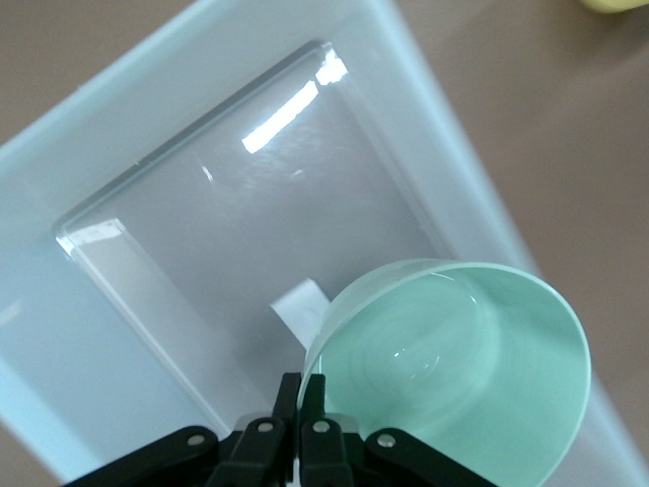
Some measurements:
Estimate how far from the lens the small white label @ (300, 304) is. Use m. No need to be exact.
approximately 0.28 m
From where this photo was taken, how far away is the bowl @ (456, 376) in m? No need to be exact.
approximately 0.20 m
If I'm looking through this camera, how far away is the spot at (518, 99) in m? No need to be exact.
approximately 0.25 m
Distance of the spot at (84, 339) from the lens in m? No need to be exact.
approximately 0.24 m
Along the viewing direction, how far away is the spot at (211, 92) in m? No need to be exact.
approximately 0.22 m
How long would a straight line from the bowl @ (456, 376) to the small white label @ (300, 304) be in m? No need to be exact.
approximately 0.12 m
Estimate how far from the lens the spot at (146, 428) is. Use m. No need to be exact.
approximately 0.25 m
